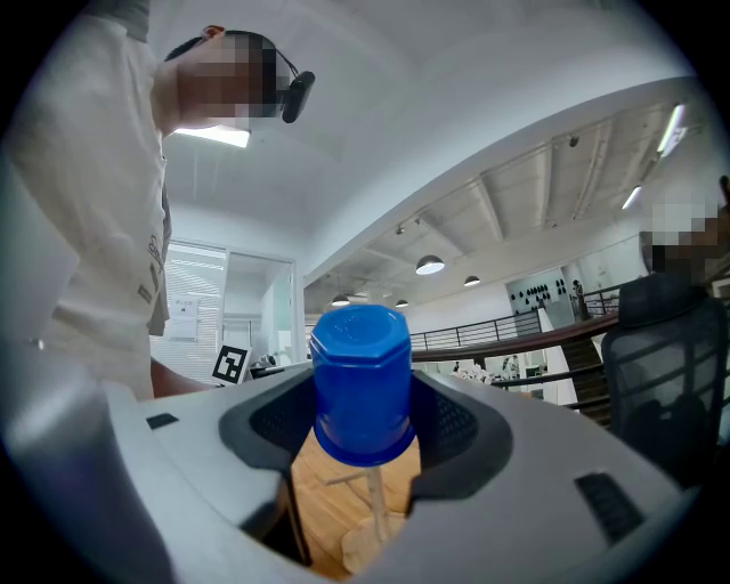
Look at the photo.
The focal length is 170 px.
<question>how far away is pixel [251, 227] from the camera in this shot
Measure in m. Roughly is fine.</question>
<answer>2.2m.</answer>
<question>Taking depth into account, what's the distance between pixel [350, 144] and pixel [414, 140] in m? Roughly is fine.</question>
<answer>1.2m.</answer>
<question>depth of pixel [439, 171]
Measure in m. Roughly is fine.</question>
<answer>1.1m.</answer>
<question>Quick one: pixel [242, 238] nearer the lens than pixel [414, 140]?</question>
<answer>No.</answer>
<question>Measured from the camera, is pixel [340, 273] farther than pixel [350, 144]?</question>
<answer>Yes.</answer>
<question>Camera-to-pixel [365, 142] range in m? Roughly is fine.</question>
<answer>1.8m.</answer>
